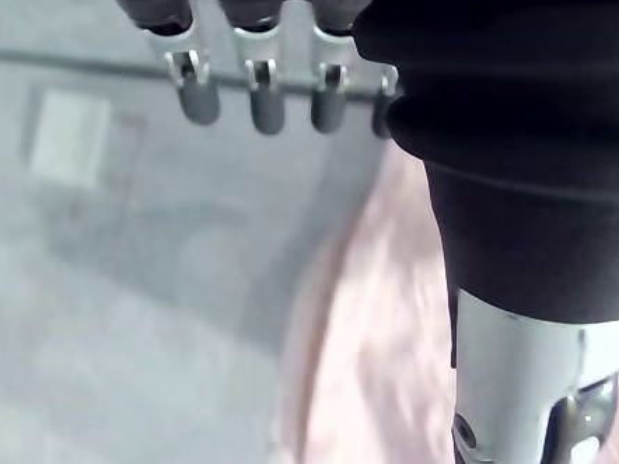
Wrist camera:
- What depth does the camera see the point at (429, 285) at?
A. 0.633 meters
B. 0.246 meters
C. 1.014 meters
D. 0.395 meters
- B
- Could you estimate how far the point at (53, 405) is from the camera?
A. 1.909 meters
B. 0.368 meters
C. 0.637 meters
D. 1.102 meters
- B
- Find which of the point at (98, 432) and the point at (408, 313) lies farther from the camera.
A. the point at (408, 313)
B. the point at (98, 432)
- B
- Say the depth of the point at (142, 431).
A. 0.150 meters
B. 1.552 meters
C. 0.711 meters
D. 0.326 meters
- D
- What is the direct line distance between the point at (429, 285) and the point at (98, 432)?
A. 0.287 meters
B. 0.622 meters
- A
